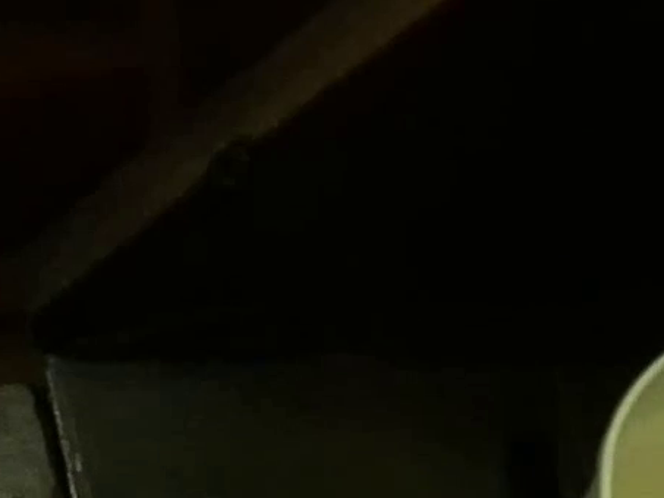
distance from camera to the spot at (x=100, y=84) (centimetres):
85.2
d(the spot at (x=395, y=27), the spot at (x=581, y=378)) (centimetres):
12.9
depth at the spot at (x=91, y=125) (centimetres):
89.1
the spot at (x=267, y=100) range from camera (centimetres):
24.2
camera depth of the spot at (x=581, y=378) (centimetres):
30.3
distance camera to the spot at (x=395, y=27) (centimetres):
22.1
